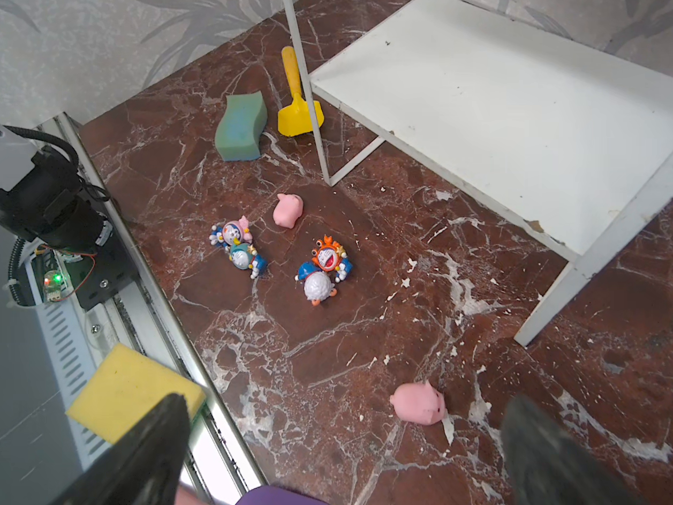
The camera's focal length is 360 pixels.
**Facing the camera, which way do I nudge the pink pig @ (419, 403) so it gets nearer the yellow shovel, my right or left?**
right

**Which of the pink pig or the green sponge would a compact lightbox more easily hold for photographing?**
the pink pig

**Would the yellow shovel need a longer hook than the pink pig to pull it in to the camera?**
yes

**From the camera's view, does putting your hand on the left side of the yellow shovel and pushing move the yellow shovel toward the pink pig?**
yes

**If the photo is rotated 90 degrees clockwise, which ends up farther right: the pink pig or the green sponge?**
the green sponge

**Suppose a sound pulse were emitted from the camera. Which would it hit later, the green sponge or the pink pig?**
the green sponge

